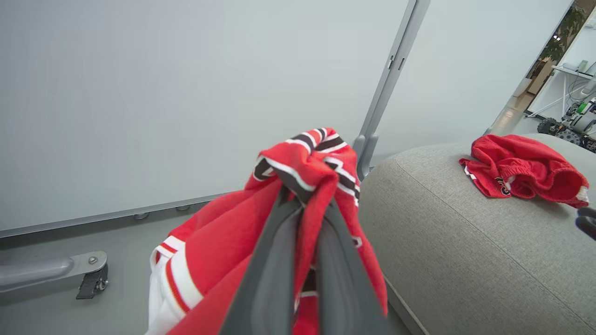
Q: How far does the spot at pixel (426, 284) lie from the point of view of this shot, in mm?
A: It's about 397 millimeters away.
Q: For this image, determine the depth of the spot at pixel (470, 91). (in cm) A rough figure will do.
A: 94 centimeters.
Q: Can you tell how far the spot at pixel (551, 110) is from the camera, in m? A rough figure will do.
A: About 2.78 meters.
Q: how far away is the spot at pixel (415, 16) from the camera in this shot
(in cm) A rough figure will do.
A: Depth: 61 centimeters.
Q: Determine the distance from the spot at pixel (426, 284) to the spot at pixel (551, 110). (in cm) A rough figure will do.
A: Roughly 397 centimeters.
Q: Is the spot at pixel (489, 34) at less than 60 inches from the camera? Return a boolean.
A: true
